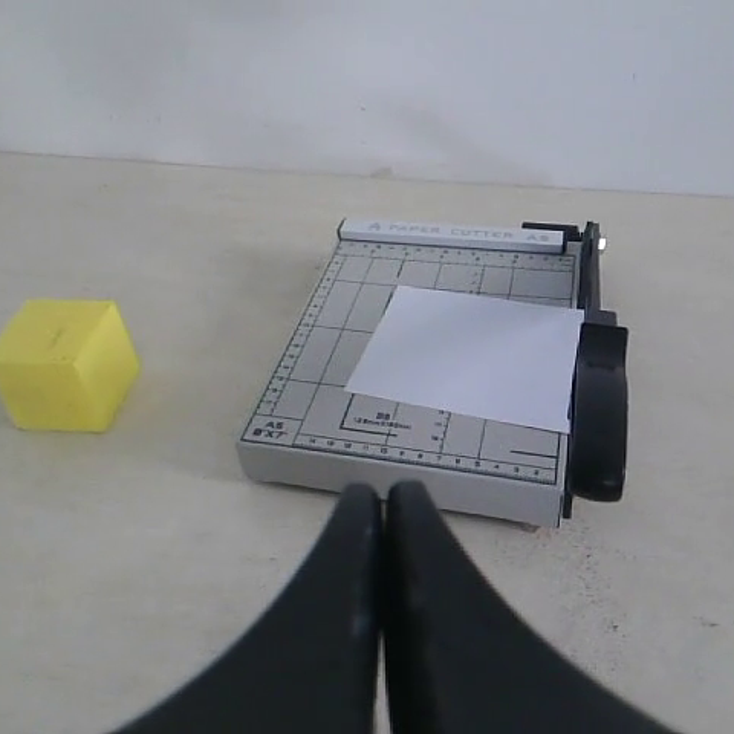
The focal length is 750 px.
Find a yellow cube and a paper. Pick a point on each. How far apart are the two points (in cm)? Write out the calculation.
Yellow cube: at (61, 366), depth ≈ 44.4 cm
Paper: at (456, 352), depth ≈ 45.7 cm
Offset in the image plane ≈ 23.3 cm
Depth offset = 45.7 − 44.4 = 1.3 cm
Straight-line distance = √(offset in the image plane² + depth offset²) = √(23.3² + 1.3²) = 23.3 cm
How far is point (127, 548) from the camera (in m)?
0.41
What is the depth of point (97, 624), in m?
0.38
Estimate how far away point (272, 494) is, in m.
0.43
